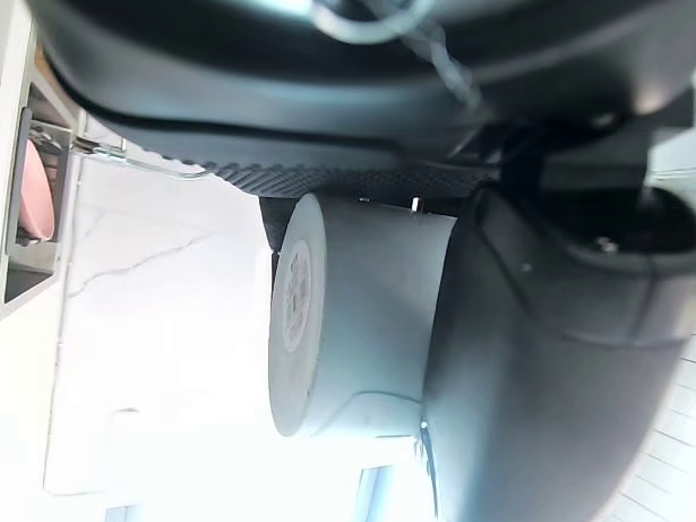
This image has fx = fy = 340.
How much further from the camera does the spot at column 204, row 224 appear to be than the spot at column 74, row 25? [meters] Answer in JSON. Answer: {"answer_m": 1.044}
Find the depth of the spot at column 489, row 463. [meters] Answer in JSON. Answer: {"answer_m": 0.052}
How far from the camera would you say the spot at column 139, row 390 is? [meters] Answer in JSON. Answer: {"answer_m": 1.060}
checking depth order, the spot at column 291, row 308 or the spot at column 436, row 95 nearer the camera? Answer in JSON. Answer: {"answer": "spot at column 436, row 95"}
